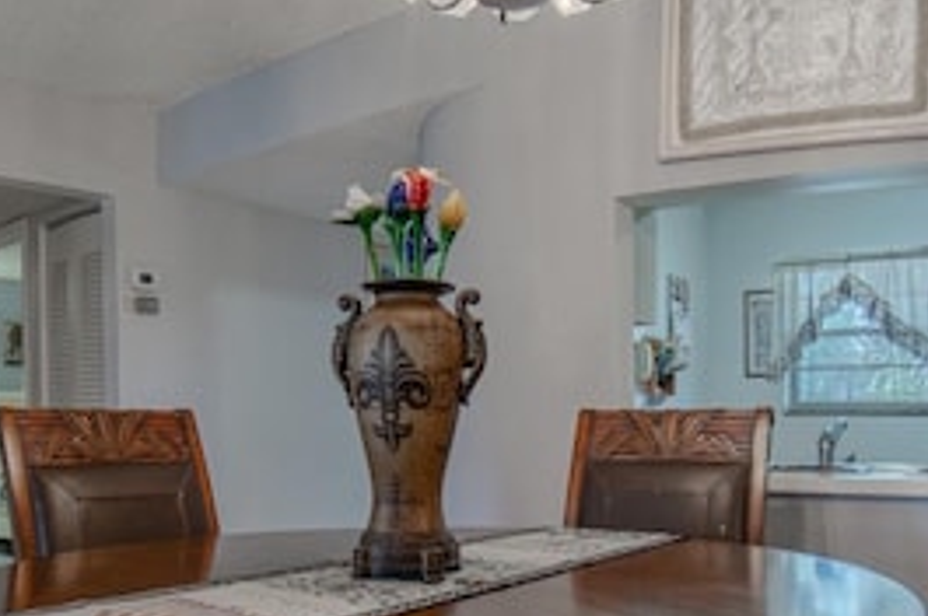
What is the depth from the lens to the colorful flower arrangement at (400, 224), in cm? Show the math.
Opposite edges: (332, 218), (466, 217)
True span across the view ≈ 18.6 cm
Span in the image = √((466 − 332)² + (218 − 217)²) = 134 px
Focal length ≈ 1030 px
Depth = focal length × true span / span in the image = 1030 × 18.6 / 134 = 143.0 cm
